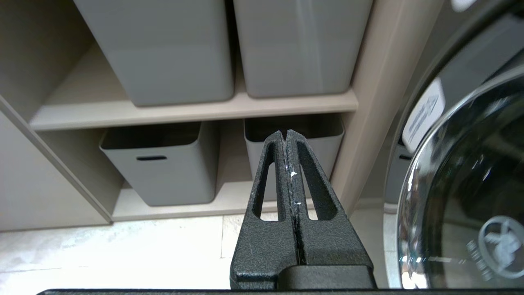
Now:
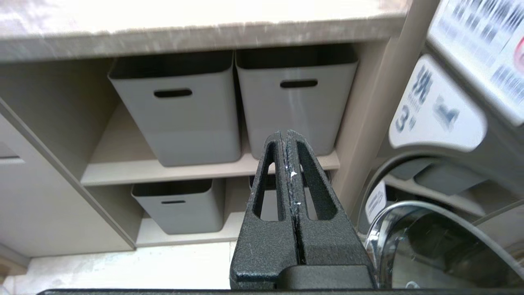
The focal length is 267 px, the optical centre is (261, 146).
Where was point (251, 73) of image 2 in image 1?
out of view
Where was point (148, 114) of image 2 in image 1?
[106, 15]
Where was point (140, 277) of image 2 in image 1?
[115, 255]
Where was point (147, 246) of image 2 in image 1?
[126, 220]
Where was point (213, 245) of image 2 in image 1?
[203, 220]
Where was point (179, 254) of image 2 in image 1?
[164, 229]
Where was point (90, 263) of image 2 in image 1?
[57, 239]
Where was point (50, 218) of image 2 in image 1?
out of view
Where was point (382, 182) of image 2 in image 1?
[434, 86]
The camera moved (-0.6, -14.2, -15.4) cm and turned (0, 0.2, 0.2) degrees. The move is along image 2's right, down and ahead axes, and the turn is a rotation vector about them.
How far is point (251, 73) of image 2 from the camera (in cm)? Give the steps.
Match in image 1: out of view, so can't triangulate
Estimated depth ≈ 52.4 cm
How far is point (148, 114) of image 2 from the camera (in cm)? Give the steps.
Match in image 1: (106, 15)
Lens distortion: small
Without the rotation = (106, 15) rotated by (0, -0.2, -0.2) degrees = (104, 15)
Parallax in y = 15 - 114 = -99 px
Pixels from centre = 15 - 146 = -131 px
Depth = (focal length · move down - pixels from centre · move ahead) / parallax = (267 · (-14.2) - (-131) · (-15.4)) / (-99) = (-3791.4 - 2017.4) / (-99) = -5808.8 / (-99) = 58.7 cm
